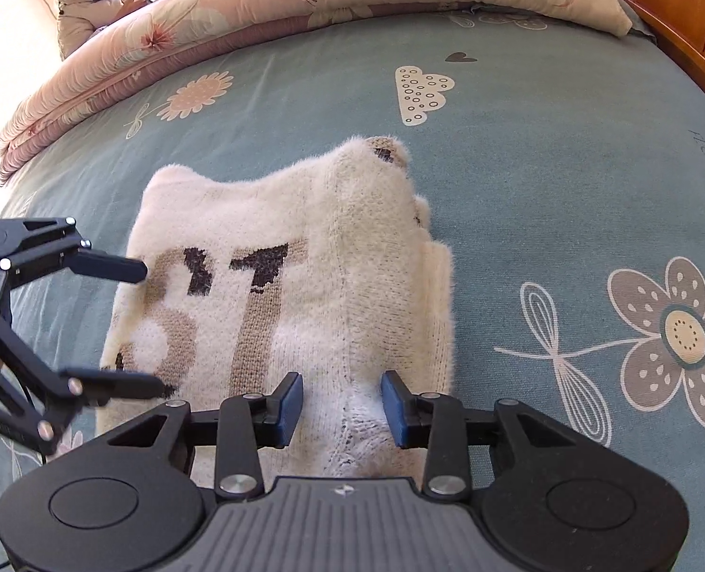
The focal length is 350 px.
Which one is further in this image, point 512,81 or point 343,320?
point 512,81

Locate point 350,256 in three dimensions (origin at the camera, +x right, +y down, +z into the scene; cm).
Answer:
(-0.1, -1.4, 17.5)

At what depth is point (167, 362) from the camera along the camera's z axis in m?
0.174

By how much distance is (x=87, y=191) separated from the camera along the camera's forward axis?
443 millimetres

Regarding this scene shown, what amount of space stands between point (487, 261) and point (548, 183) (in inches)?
4.02

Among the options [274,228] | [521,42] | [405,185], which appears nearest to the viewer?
[405,185]

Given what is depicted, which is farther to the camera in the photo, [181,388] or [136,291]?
[136,291]

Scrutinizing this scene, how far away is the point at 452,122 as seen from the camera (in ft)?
1.045

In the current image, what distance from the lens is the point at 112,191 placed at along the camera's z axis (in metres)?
0.414

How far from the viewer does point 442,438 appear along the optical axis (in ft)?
0.250

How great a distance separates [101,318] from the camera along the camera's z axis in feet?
1.018

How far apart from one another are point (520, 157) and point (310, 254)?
0.222 meters

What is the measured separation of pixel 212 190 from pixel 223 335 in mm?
120

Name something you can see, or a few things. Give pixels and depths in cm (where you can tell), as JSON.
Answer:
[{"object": "sweater", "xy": [280, 239], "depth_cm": 20.5}, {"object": "pink flowered quilt", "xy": [165, 36], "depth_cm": 49.6}, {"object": "person", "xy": [89, 8]}]

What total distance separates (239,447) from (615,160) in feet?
1.242

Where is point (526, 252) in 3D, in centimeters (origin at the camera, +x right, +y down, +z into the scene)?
(12.9, -2.6, 24.0)

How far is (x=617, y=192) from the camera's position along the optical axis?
244 mm

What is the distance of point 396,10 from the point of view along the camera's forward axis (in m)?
0.497
